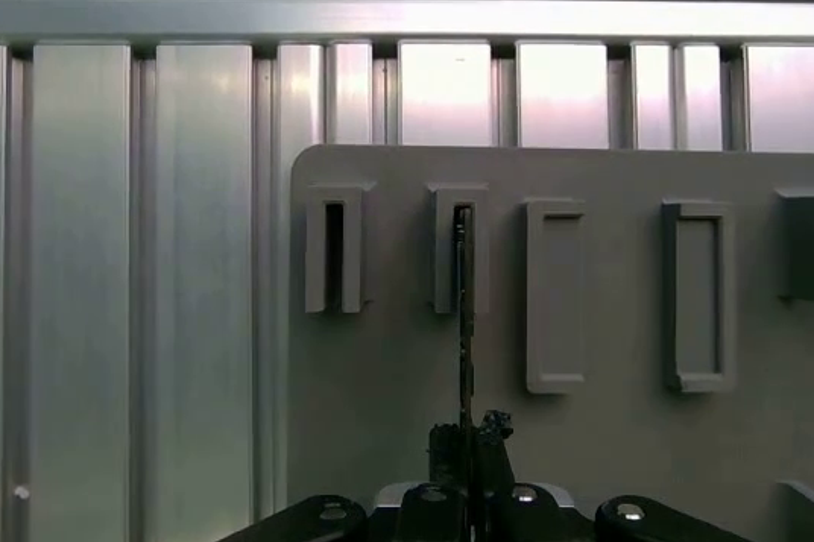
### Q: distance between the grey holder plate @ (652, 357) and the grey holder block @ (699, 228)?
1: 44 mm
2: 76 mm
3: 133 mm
1

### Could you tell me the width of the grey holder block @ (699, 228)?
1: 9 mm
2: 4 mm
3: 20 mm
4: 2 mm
3

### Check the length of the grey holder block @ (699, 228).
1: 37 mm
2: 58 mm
2

